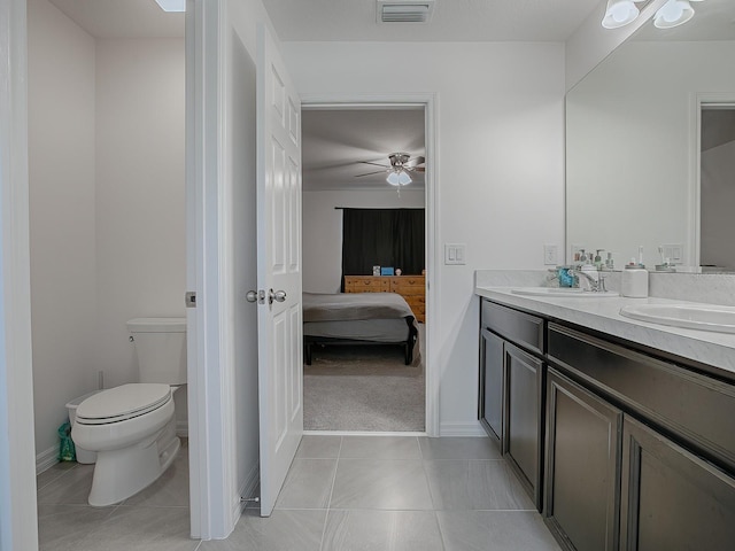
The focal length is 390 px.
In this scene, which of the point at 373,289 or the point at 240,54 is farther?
the point at 373,289

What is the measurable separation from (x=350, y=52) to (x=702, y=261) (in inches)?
78.9

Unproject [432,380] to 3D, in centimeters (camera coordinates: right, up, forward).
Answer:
(38, -62, 232)

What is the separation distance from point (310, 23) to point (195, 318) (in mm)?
1684

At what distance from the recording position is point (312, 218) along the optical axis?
708 cm

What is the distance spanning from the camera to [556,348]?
1.34 meters

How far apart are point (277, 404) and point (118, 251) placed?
4.62 ft

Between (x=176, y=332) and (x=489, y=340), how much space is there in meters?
1.71

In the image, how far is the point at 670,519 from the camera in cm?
82

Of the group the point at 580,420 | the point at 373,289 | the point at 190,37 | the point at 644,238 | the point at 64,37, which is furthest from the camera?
the point at 373,289

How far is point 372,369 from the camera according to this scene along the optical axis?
3797 mm

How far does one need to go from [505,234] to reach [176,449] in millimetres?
2188

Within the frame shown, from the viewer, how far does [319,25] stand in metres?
2.13

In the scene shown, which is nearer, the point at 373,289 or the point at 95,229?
the point at 95,229

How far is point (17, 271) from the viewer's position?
2.82 feet

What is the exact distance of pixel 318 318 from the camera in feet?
13.0

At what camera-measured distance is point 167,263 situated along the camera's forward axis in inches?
92.0

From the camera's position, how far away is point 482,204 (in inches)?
90.9

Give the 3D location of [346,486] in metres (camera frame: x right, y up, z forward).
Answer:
(-0.10, -0.96, 1.80)

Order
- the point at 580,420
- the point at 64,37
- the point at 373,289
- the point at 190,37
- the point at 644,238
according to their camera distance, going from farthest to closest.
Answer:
the point at 373,289 > the point at 64,37 > the point at 644,238 > the point at 190,37 > the point at 580,420

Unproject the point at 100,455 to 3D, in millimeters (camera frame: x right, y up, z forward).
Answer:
(-1153, -776, 1703)

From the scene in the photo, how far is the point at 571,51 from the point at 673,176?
3.55ft

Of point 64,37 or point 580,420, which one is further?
point 64,37
